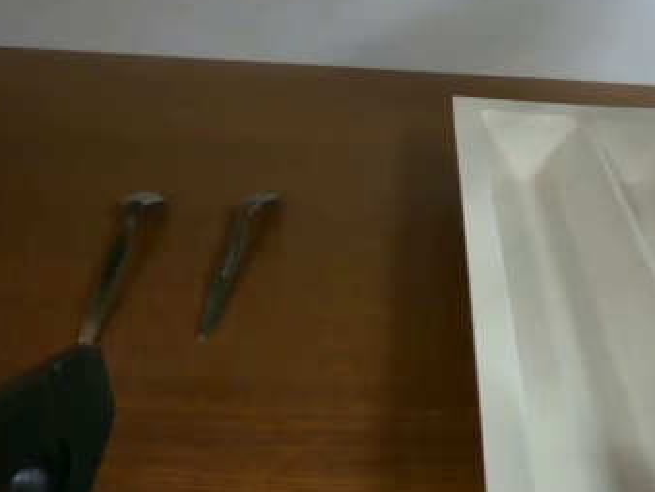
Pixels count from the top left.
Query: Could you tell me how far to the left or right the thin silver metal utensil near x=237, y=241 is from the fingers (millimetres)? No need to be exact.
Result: 108 mm left
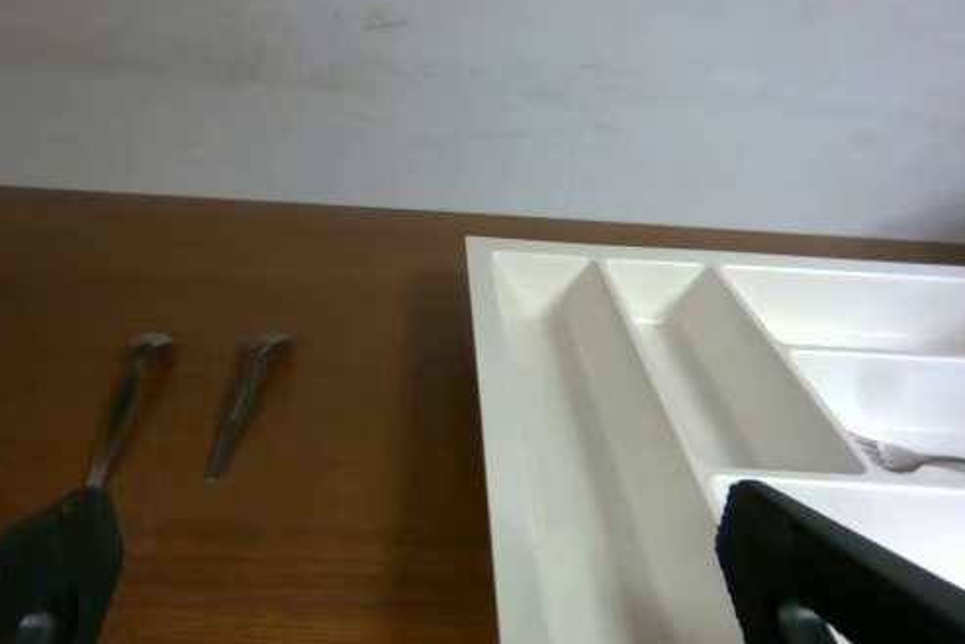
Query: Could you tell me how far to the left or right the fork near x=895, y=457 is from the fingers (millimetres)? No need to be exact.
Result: 267 mm right
